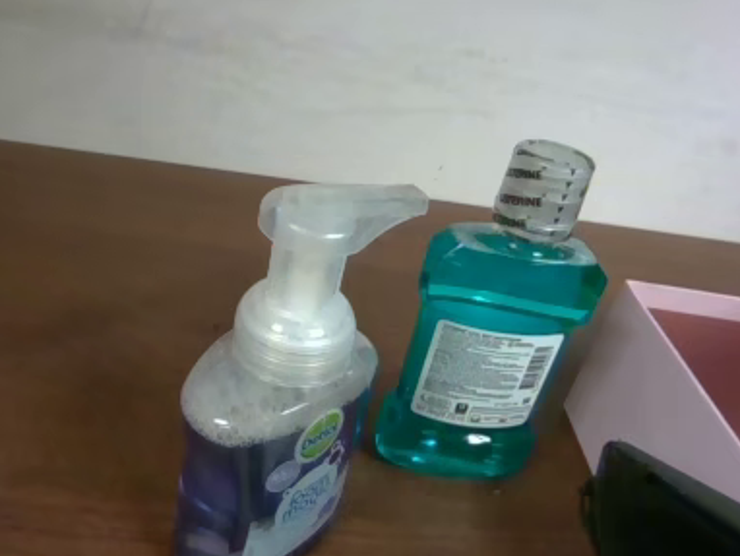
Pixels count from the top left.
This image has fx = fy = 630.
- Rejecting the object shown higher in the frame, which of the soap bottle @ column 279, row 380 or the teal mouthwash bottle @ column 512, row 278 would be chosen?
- the soap bottle
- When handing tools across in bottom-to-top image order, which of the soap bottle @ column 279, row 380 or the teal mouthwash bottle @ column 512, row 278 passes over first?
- the soap bottle
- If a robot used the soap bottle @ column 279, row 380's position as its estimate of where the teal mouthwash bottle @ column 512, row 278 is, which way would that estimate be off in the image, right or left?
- left
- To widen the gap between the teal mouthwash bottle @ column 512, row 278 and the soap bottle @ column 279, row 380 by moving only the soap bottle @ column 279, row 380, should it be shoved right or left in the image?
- left
